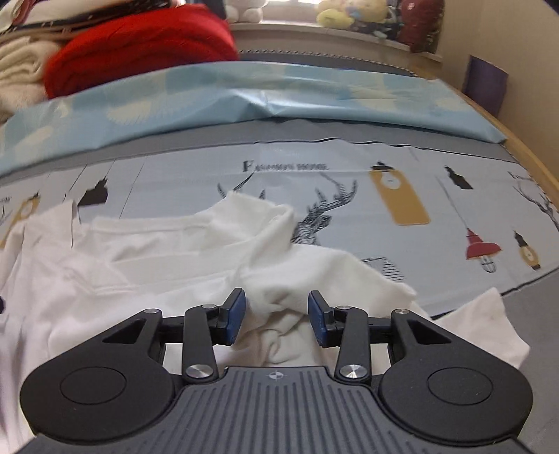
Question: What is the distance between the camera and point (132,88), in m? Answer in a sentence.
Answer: Measured from the camera, point (132,88) is 0.510 m away.

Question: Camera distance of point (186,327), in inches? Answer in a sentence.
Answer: From the viewpoint of this photo, point (186,327) is 3.1 in away.

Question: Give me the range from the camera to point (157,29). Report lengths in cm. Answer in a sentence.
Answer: From the viewpoint of this photo, point (157,29) is 43.3 cm away.

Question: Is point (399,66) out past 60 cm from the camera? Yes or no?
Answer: yes

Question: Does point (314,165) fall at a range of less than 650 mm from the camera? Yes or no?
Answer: yes

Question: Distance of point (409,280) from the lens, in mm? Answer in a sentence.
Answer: The range from the camera to point (409,280) is 257 mm.

